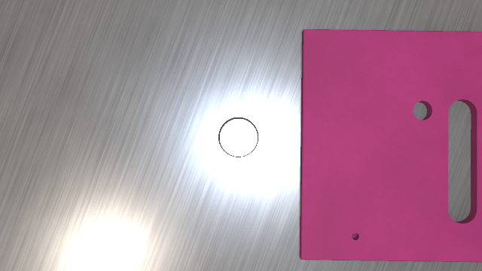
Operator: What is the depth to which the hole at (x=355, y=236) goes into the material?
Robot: 6 mm
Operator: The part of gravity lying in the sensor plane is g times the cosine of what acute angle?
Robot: 89 deg
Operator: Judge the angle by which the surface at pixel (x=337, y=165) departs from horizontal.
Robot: 0 deg
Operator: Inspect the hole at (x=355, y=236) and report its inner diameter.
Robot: 5 mm
